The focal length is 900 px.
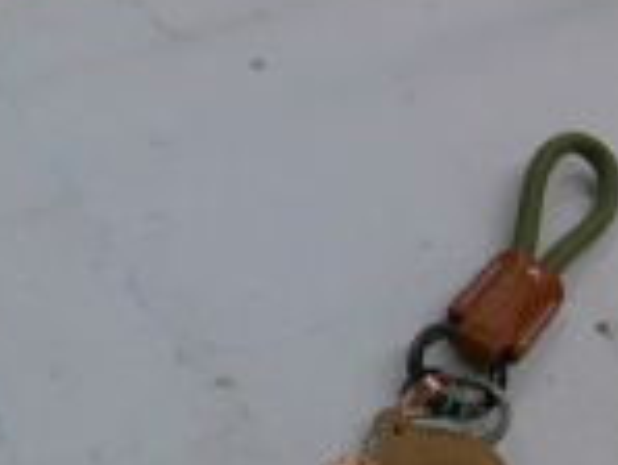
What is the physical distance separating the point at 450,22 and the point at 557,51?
43mm

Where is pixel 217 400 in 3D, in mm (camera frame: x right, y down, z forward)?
(-25, 46, 246)

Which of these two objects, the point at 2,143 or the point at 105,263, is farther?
the point at 2,143

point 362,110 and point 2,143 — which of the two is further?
point 362,110

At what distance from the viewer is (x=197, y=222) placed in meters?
0.290

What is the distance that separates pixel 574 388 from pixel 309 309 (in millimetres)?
77

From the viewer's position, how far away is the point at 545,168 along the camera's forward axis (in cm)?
30.8

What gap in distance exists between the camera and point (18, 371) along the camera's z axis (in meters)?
0.243

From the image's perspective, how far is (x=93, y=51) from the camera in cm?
34.3

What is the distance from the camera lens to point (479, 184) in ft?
1.041

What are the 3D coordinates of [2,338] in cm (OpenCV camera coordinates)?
(-8.9, 3.1, 25.0)

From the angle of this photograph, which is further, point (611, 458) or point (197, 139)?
point (197, 139)

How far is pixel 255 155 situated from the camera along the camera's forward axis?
1.030 feet

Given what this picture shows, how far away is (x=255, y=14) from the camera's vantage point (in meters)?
0.371

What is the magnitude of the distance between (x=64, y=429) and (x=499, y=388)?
0.386ft

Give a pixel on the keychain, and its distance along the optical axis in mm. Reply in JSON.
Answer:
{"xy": [437, 429], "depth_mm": 239}

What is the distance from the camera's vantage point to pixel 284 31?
0.366m

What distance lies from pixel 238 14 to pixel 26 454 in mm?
210
